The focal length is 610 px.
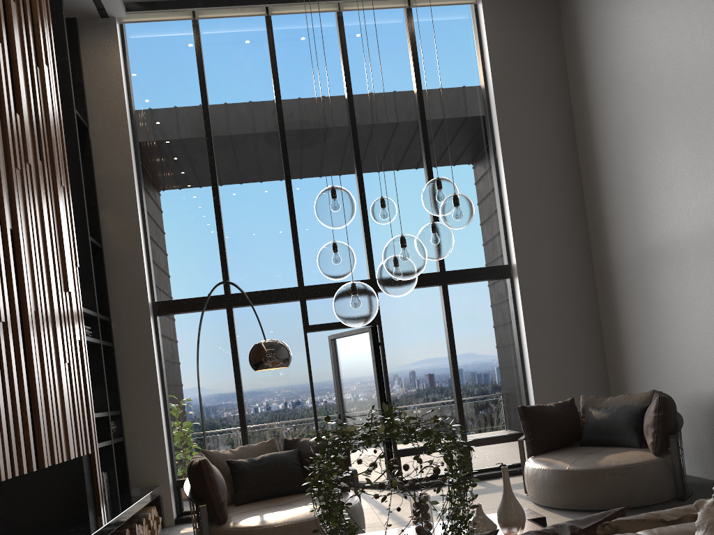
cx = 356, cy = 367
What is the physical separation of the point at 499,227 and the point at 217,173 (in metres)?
3.48

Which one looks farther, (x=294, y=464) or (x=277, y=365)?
(x=294, y=464)

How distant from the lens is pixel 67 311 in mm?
4950

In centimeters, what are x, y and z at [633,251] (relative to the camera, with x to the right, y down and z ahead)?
(296, -123, 653)

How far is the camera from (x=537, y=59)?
24.3 ft

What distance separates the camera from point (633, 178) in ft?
20.9

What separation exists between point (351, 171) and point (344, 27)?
5.65ft

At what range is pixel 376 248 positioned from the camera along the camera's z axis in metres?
7.38

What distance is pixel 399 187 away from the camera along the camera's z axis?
24.4 ft

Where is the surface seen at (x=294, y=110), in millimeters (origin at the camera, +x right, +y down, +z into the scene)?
(-751, -3087, 7342)

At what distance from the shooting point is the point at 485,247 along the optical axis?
753cm

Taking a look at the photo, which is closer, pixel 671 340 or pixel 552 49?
pixel 671 340

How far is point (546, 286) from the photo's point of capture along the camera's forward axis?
7311 mm

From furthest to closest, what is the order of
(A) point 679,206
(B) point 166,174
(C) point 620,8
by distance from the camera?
(B) point 166,174 > (C) point 620,8 > (A) point 679,206

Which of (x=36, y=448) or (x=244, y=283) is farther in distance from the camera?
(x=244, y=283)

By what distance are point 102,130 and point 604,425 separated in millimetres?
6195

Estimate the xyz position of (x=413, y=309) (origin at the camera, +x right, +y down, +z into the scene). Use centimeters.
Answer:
(68, -69, 740)

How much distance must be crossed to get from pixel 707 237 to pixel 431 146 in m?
3.42

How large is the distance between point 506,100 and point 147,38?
4321 millimetres

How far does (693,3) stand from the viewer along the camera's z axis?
5218mm

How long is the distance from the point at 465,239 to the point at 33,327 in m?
5.02

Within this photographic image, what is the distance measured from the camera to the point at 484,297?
7506mm

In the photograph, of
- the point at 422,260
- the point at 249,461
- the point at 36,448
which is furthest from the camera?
the point at 249,461
